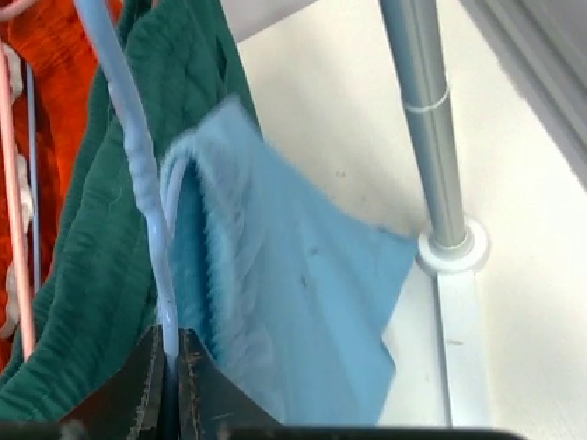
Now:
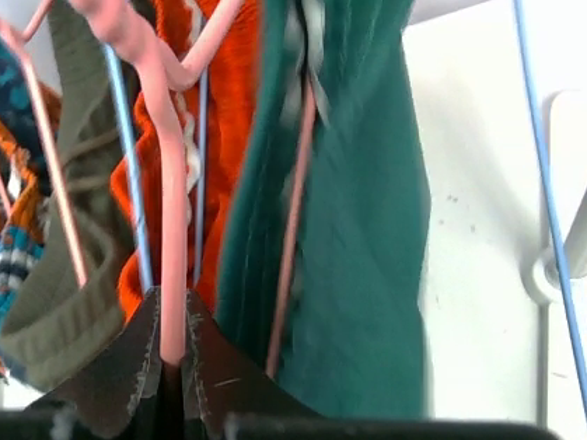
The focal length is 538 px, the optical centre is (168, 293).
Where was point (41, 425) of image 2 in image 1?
on the gripper
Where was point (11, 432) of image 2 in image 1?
on the gripper
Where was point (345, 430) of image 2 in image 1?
on the gripper
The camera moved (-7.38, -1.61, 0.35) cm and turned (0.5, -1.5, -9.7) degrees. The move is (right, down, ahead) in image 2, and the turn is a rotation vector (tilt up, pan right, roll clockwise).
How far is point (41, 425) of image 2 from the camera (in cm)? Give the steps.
Match in image 1: it moves with the camera, so can't triangulate
Depth ≈ 3.9 cm
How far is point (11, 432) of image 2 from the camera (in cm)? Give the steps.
Match in image 1: it moves with the camera, so can't triangulate
Depth ≈ 3.9 cm
